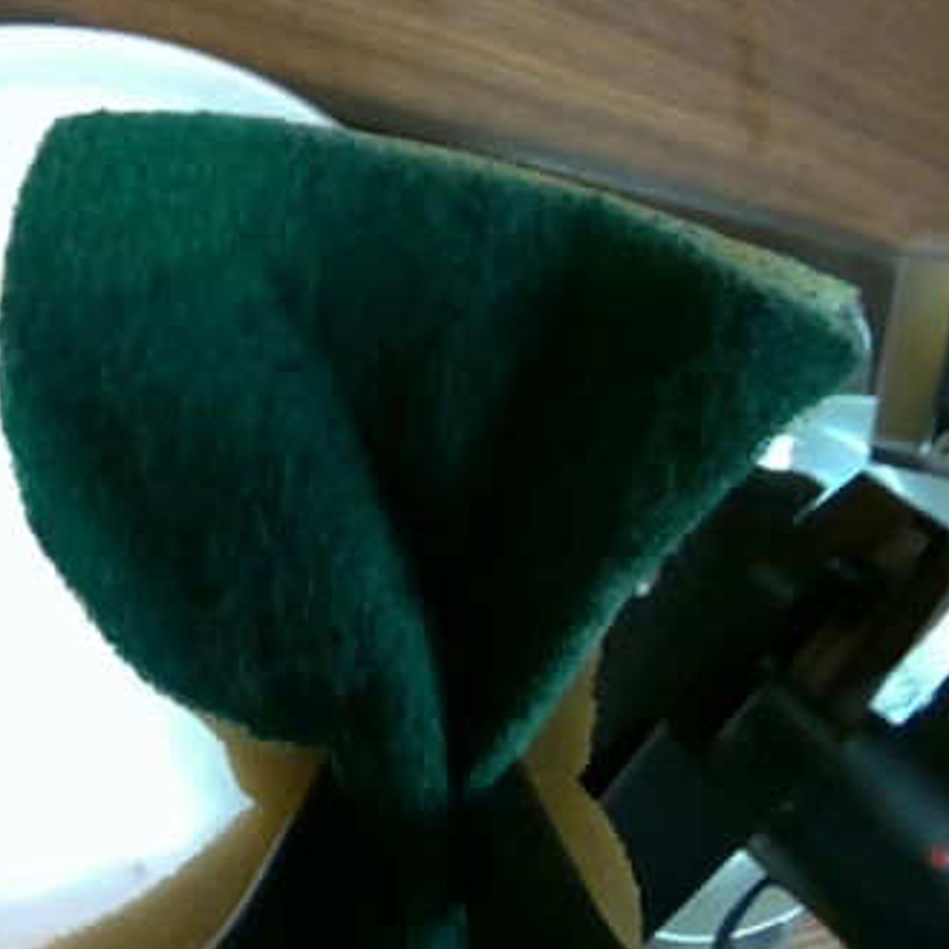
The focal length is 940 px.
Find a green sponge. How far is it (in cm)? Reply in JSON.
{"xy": [402, 379], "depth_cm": 7.7}
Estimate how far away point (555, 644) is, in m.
0.08
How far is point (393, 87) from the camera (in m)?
0.22
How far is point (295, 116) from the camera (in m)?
0.19
